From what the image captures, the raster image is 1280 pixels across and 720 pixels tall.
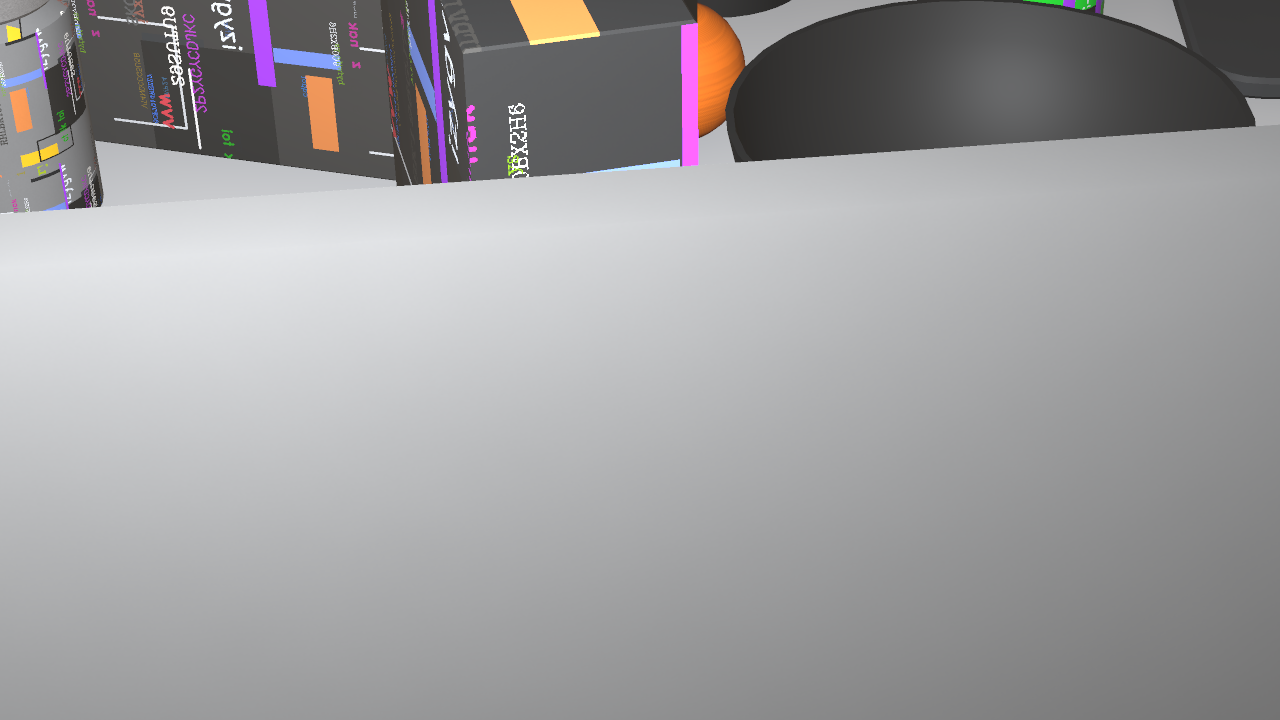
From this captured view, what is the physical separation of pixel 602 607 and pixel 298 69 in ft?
1.581

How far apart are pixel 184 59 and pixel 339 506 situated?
50.7 centimetres

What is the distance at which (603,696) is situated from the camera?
1.738 ft

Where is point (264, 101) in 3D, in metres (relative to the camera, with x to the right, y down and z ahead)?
(-0.151, -0.104, 0.962)

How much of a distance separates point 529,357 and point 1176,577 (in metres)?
0.157

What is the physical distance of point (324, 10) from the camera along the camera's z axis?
0.930 meters

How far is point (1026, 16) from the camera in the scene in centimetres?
93.2

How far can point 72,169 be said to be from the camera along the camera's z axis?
915 millimetres

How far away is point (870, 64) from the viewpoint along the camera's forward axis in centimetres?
93.5

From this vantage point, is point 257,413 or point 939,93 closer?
point 257,413

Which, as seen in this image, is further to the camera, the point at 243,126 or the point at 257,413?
the point at 243,126

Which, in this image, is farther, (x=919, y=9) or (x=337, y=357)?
(x=919, y=9)

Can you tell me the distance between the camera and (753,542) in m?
0.510

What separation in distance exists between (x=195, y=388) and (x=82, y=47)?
0.536 meters

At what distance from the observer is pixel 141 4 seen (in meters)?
0.952

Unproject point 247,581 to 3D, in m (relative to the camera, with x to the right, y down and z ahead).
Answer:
(-0.082, 0.046, 0.501)

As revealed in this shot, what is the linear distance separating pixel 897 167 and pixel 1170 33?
0.622 metres

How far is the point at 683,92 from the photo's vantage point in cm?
62.2

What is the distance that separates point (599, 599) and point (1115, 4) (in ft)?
2.132

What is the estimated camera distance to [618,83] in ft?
2.019

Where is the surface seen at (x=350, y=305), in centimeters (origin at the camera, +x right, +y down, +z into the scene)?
(-5.6, -1.1, 46.5)
